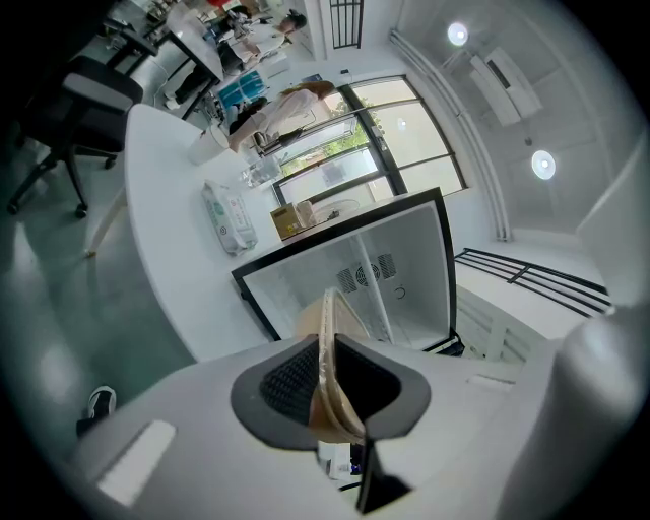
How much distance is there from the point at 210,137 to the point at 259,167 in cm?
29.0

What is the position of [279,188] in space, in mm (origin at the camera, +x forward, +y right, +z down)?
(3200, -1014, -1620)

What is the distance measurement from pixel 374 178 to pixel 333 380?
3531 mm

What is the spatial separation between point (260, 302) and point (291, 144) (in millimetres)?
3778

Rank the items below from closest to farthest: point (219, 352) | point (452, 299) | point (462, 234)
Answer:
point (219, 352)
point (452, 299)
point (462, 234)

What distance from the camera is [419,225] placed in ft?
1.008

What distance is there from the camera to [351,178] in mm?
3005

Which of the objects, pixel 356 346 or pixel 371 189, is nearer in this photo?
pixel 356 346

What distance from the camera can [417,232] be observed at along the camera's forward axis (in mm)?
327

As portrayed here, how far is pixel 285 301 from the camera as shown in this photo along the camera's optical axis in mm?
422

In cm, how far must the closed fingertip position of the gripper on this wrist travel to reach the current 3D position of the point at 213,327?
25.7

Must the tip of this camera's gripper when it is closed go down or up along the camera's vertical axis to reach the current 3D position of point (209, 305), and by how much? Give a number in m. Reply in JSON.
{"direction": "down", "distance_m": 0.032}

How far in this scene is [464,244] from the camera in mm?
2620

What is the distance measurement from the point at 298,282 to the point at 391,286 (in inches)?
13.01

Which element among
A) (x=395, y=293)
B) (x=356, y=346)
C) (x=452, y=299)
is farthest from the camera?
(x=395, y=293)

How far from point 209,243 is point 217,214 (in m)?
0.069

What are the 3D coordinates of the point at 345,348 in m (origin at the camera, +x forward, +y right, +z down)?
(0.087, 0.013, 0.055)

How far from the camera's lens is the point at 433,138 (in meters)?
2.559

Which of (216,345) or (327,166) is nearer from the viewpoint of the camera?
(216,345)

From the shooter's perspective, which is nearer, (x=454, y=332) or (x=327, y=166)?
(x=454, y=332)

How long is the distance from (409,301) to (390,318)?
0.311 feet

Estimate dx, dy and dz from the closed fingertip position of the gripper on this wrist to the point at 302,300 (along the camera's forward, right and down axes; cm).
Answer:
(41.8, -8.8, 8.8)

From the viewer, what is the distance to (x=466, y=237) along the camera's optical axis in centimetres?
259.5

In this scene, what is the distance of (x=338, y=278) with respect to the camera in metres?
0.517

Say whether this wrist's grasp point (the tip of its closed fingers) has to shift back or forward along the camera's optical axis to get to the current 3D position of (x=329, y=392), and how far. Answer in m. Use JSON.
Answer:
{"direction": "back", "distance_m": 0.019}

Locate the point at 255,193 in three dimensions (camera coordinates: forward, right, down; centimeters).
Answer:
(60.1, -30.0, -28.9)

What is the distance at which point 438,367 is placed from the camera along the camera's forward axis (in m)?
0.052
